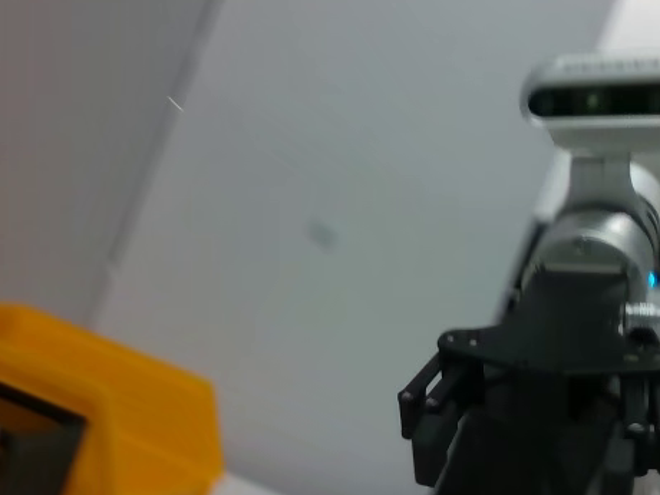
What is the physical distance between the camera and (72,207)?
81.9cm

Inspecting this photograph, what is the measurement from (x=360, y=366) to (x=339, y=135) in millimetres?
238

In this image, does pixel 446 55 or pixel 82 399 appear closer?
pixel 82 399

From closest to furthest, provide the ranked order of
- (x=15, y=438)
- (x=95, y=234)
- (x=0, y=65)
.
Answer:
(x=15, y=438) → (x=0, y=65) → (x=95, y=234)

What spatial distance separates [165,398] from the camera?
0.640 metres

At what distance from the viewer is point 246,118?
912 millimetres

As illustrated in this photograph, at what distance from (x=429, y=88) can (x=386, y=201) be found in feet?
0.402

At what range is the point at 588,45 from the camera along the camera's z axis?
2.854 feet

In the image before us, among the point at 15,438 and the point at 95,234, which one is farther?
the point at 95,234

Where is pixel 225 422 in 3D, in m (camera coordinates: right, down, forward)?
(-0.107, 0.181, 0.902)

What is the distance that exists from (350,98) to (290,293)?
0.689ft

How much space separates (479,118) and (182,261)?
1.112ft

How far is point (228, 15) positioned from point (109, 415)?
53.0cm

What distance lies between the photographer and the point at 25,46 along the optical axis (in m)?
0.684

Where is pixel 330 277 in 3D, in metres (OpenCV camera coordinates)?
(0.001, 0.031, 0.894)

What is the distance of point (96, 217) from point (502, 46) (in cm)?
43.8

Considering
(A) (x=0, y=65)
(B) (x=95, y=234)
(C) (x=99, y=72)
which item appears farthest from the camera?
(B) (x=95, y=234)

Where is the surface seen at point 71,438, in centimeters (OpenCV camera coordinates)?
(-13.6, 10.1, 46.3)

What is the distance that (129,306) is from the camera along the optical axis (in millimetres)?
919

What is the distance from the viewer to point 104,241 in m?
0.895

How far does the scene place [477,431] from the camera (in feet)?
5.982

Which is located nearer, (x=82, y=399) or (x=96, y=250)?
(x=82, y=399)

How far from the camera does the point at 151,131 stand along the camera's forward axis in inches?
35.67
